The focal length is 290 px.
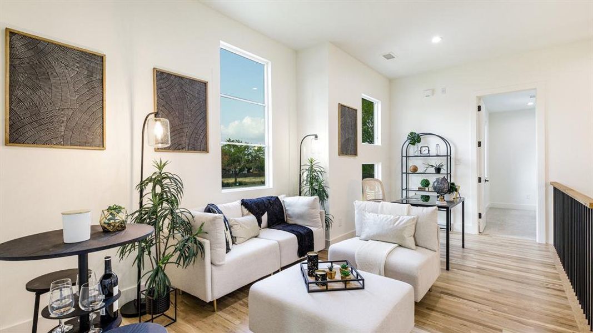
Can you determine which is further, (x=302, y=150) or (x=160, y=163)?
(x=302, y=150)

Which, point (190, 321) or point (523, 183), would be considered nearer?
point (190, 321)

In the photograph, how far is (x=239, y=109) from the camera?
3941 millimetres

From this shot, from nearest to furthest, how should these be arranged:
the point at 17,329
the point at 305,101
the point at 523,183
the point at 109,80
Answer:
the point at 17,329, the point at 109,80, the point at 305,101, the point at 523,183

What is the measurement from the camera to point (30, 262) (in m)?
2.15

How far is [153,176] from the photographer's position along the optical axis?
2.69m

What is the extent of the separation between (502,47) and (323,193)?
12.0 feet

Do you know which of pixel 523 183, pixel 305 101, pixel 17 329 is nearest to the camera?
pixel 17 329

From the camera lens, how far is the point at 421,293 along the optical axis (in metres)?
2.46

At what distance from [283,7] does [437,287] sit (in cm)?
351

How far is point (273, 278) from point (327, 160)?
97.8 inches

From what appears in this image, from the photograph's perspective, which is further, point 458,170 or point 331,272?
point 458,170

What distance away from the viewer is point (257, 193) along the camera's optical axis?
406 centimetres

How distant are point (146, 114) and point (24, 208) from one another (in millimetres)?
1210

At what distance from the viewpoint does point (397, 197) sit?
6.27m

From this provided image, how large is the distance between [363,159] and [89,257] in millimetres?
4273

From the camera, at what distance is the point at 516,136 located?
780cm

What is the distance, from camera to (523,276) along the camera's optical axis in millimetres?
3281

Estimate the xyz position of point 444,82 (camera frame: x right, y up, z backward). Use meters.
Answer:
(2.84, 1.62, -5.61)

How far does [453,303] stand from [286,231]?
183 cm

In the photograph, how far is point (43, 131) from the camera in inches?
87.0

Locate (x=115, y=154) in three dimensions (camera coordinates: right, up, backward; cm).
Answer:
(-163, 11, -263)

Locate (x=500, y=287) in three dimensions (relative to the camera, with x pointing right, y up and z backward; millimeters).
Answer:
(2077, -1236, -2977)
